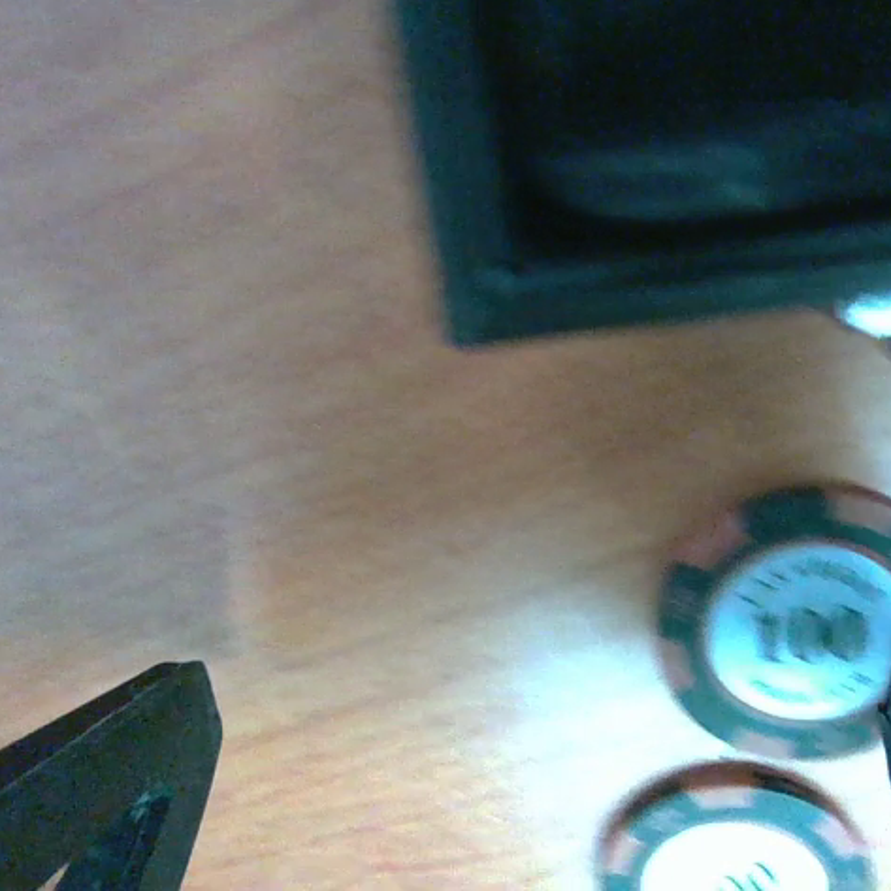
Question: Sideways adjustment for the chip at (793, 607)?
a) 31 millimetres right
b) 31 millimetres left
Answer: a

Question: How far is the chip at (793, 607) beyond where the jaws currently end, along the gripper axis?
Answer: 6 millimetres

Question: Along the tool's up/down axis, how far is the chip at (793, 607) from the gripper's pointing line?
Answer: 12 millimetres up

